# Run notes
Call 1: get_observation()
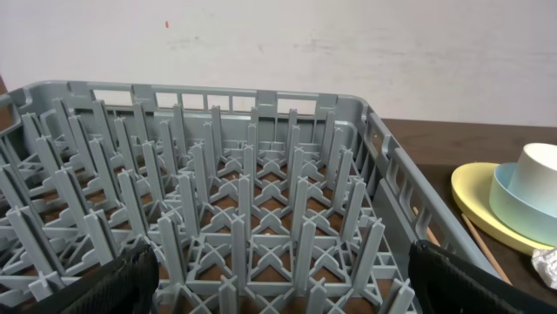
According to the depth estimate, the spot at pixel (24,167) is 37.0 cm from the camera.
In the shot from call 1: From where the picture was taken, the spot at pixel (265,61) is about 55.3 cm away.
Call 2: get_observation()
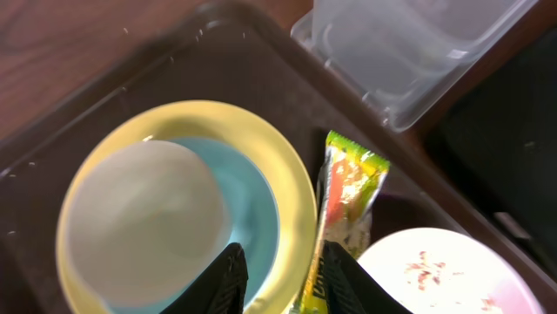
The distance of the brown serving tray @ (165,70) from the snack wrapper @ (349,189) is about 19.4 cm.
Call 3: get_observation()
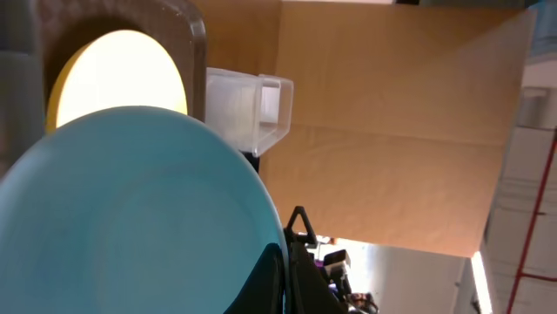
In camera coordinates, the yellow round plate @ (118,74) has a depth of 27.5 cm.
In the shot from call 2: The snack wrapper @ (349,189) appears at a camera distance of 21.9 cm.
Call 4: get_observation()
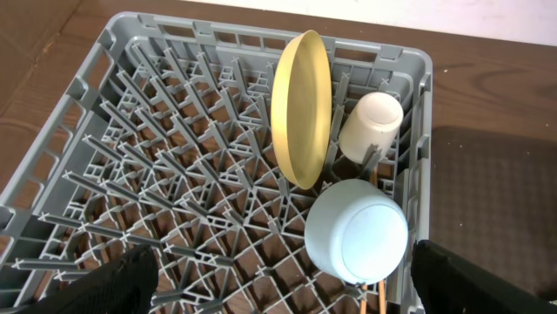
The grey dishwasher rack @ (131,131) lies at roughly 46.1 cm from the camera.
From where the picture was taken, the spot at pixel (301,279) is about 36.7 cm away.
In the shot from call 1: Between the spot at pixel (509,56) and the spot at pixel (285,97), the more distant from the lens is the spot at pixel (509,56).
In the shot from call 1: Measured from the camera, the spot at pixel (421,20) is 52.1 cm away.
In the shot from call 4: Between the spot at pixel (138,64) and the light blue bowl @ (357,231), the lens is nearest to the light blue bowl @ (357,231).
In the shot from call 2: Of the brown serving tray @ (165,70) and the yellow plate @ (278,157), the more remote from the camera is the brown serving tray.
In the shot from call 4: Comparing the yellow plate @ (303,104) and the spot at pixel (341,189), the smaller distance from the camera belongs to the spot at pixel (341,189).
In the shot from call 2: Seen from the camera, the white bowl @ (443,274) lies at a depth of 19.5 cm.
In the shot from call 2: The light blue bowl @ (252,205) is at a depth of 19.9 cm.
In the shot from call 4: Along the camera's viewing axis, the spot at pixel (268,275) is 36.5 cm out.
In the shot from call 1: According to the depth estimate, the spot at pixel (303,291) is 24.6 cm from the camera.
